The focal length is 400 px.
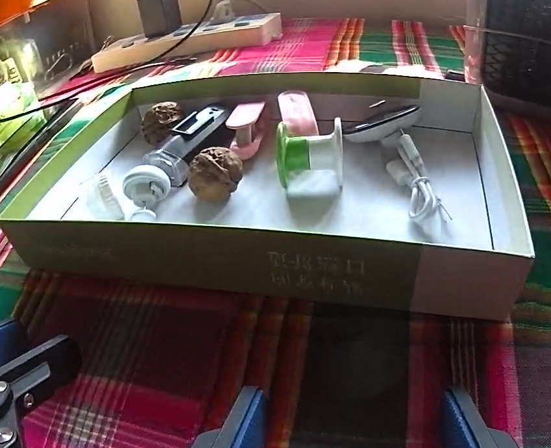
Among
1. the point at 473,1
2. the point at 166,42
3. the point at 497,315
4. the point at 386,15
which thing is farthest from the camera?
the point at 386,15

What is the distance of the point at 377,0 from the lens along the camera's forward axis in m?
0.502

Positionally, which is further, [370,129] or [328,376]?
[370,129]

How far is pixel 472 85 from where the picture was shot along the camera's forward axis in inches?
8.11

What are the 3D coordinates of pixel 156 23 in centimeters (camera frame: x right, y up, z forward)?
(-16.2, 26.3, 46.0)

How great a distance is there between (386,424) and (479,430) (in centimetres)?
3.8

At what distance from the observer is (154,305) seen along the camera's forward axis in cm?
16.2

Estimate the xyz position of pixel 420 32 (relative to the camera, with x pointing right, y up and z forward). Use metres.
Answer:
(0.167, 0.249, 0.438)

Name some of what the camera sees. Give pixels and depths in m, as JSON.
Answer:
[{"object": "shallow green-and-white box", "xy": [222, 263], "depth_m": 0.144}]

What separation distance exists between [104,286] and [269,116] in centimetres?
14.6

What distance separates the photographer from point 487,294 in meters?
0.119

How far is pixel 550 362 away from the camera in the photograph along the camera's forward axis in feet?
0.366

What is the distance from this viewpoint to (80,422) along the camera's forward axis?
0.126 m

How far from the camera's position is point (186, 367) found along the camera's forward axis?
137mm

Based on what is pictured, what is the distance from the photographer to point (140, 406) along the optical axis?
127 millimetres

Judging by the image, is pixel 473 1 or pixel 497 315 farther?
pixel 473 1

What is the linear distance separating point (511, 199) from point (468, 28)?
17.3 centimetres

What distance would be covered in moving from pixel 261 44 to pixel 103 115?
0.786ft
